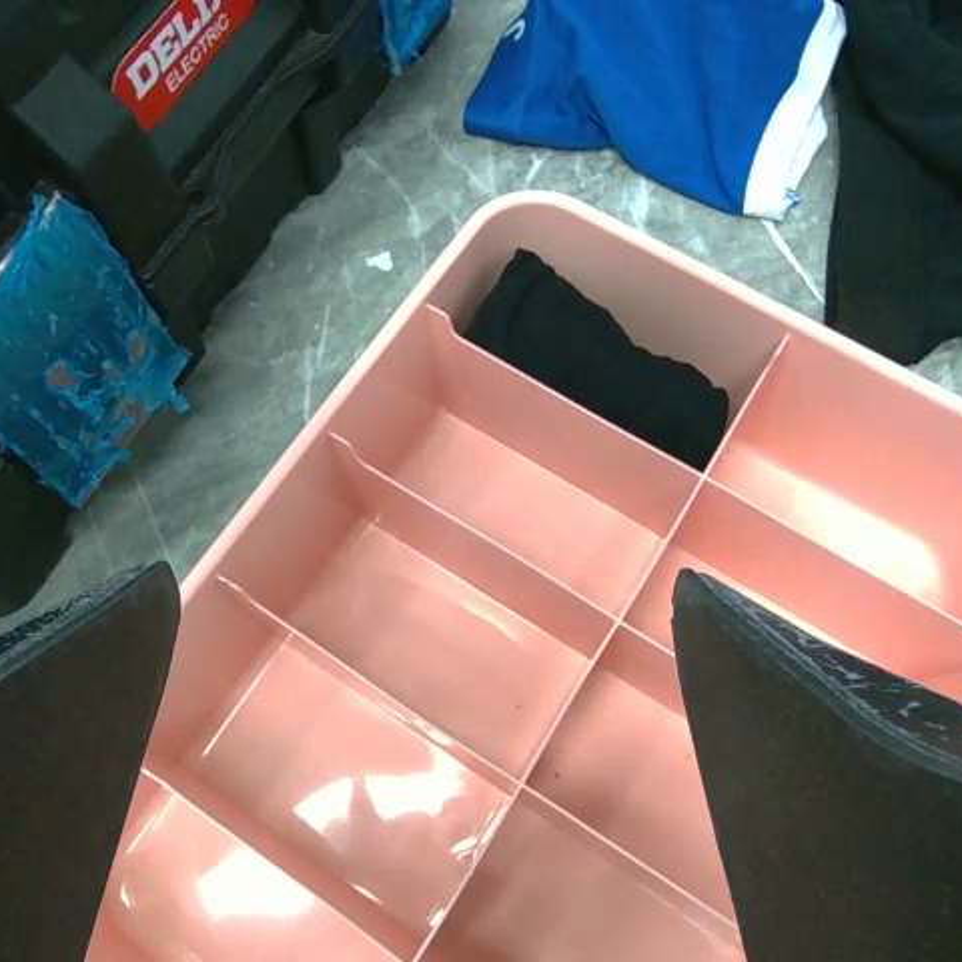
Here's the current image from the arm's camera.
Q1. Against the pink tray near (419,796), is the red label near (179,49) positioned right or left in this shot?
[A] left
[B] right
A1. A

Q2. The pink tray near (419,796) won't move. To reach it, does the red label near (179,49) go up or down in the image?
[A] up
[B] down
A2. B

